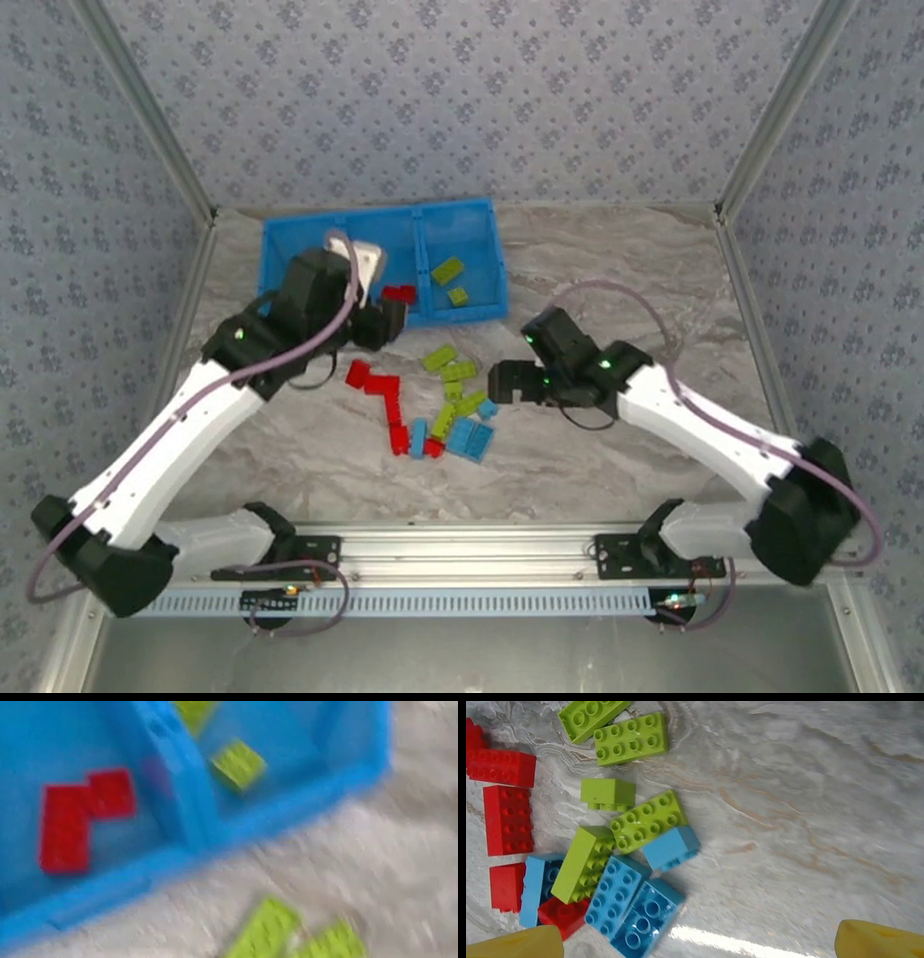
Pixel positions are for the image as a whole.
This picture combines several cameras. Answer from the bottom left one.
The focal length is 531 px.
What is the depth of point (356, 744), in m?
0.402
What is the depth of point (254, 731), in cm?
46.0
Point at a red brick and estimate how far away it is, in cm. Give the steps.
Location: (78, 817)
Edges: (42, 829), (88, 829)
Size in pixels = 88 − 42 = 46 px
True size ≈ 3.2 cm
Distance = focal length × true size ÷ size in pixels = 531 × 3.2 ÷ 46 = 36.9 cm
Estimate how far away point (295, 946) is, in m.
0.387
